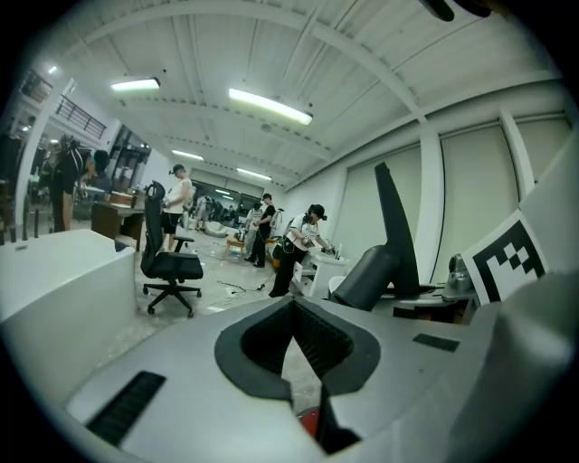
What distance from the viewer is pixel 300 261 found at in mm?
1991

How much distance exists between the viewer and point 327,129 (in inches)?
83.58

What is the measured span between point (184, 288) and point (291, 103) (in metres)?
2.875

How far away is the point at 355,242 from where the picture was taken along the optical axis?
2.070 metres

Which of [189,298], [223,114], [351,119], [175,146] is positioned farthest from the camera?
[175,146]

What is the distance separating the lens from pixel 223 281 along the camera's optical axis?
1876mm

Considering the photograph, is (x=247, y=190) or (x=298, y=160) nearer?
(x=298, y=160)

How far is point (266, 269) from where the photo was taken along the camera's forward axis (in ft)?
9.831

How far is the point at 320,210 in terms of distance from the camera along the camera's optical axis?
1.845 meters

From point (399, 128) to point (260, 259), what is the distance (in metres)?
3.564

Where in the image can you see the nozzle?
(396, 226)

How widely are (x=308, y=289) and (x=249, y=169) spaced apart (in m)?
4.298

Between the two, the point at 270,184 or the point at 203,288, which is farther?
the point at 270,184

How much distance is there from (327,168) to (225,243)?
3.738m

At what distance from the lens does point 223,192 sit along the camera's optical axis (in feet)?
16.033

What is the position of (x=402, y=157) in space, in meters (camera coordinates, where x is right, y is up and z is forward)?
(1.608, 1.047, 1.538)

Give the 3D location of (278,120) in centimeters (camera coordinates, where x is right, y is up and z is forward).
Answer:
(-25.5, 204.1, 216.1)

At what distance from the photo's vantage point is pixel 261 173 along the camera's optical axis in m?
4.615
